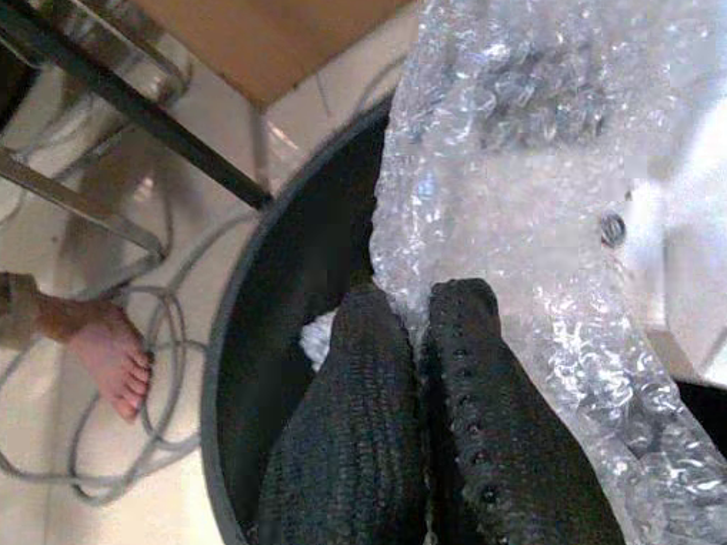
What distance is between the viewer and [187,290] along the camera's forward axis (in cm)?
82.5

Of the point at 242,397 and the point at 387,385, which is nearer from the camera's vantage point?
the point at 387,385

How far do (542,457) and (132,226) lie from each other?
85.8cm

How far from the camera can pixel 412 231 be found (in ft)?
0.356

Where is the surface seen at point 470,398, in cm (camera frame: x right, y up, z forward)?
(1.2, -1.4, 6.6)

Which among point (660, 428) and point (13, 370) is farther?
point (13, 370)

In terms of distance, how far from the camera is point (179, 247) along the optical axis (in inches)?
34.70

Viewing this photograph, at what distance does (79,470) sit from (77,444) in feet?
0.135

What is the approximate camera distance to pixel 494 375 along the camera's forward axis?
6.9 centimetres

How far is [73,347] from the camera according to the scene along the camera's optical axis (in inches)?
32.70

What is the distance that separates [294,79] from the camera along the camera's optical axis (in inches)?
33.90

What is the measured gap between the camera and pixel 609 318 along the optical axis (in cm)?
13.0

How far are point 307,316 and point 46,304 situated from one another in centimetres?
58.9

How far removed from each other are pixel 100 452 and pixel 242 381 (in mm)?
594

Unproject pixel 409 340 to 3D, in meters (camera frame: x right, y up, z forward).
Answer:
(0.006, -0.010, 0.082)

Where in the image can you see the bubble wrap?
(557, 141)

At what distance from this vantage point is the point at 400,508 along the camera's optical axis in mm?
57

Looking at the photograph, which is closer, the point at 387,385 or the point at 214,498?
the point at 387,385
